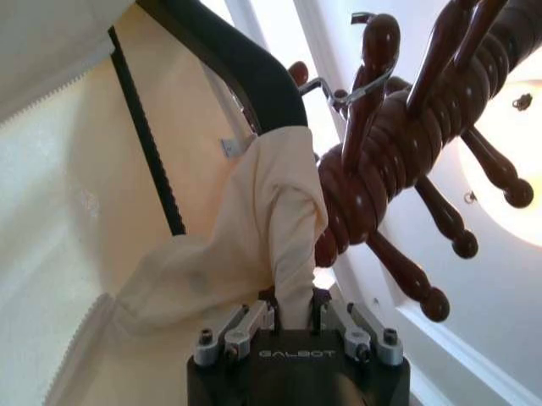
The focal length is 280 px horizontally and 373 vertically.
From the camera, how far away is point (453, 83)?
33.0 centimetres

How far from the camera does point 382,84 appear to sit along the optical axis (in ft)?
0.747

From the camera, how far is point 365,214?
298 millimetres

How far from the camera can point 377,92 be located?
0.765 feet

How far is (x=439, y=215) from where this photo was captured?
350mm

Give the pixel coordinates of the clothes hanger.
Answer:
[228, 60]

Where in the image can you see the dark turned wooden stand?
(382, 177)

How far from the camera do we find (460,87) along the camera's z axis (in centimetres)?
33.0

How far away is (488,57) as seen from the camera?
0.334 m
